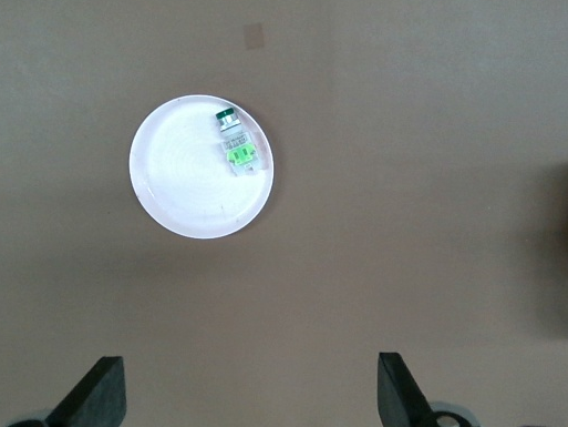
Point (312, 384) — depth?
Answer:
63.1 centimeters
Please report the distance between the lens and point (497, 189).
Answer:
56.2 centimeters
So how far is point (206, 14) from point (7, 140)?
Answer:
30.9 centimeters
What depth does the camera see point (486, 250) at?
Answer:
58.1 centimeters
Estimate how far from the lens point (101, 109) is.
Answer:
54.4 centimeters
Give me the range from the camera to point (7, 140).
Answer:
55.5 centimeters
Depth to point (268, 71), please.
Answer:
53.2 centimeters
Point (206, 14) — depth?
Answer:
51.7 centimeters
